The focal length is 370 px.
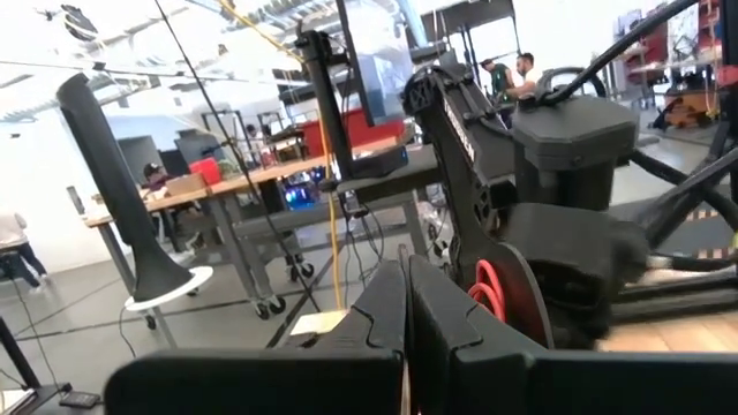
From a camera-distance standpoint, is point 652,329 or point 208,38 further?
point 208,38

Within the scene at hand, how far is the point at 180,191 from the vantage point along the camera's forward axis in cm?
246.9

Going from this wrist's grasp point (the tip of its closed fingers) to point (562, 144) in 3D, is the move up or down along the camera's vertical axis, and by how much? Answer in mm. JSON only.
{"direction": "up", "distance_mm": 56}

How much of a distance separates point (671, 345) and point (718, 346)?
1.84 inches

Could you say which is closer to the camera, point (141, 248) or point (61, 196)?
point (141, 248)

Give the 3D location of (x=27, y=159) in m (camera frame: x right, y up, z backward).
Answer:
(-4.254, 0.636, -4.557)

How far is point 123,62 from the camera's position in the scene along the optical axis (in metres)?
4.324

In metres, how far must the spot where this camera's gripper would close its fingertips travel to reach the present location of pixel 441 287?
0.029

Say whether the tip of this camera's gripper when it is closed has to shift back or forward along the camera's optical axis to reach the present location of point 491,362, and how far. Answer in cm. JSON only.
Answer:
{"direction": "back", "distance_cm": 6.1}

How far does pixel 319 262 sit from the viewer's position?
3049 mm

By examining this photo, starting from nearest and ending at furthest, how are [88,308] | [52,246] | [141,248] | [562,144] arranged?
1. [562,144]
2. [141,248]
3. [88,308]
4. [52,246]

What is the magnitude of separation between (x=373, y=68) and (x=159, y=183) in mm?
2361

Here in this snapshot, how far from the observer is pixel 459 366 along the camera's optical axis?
5.8cm

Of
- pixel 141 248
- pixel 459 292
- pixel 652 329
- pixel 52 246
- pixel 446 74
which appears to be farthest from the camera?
pixel 52 246

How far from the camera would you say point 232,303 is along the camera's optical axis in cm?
300.5

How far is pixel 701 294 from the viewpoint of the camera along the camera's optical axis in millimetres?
531

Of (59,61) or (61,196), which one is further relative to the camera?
(61,196)

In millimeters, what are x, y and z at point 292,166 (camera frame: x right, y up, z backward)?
(-480, 268, -2251)

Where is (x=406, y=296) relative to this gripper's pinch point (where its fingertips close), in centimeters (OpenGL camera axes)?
(-0.3, 0.1, 3.0)

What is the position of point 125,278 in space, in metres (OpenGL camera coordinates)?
(-2.009, -0.547, -3.011)

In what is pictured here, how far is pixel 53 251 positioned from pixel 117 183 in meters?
4.311

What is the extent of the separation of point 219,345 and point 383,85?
2.127 meters

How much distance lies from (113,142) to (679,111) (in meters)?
5.220

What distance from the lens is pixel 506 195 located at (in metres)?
0.291

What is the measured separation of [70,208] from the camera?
479.0cm

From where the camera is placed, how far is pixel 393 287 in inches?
3.23

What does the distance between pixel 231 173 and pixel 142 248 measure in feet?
3.266
